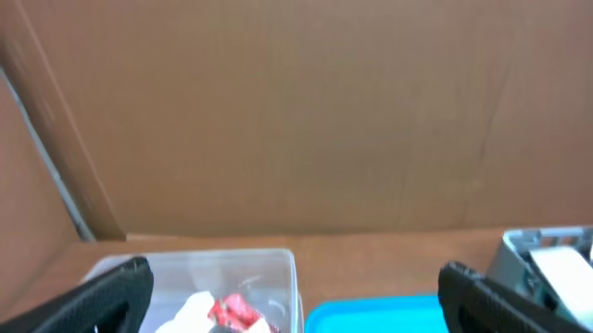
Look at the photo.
To aim the arm at the wrapper at (236, 313), jog it 9 cm left and 33 cm down.
Counting only the direction the gripper points, the wrapper at (236, 313) is ahead of the jaw tips by 24 cm.
Centering the tool tip on the tub at (279, 269) calls for a sideways translation of 3 cm left.
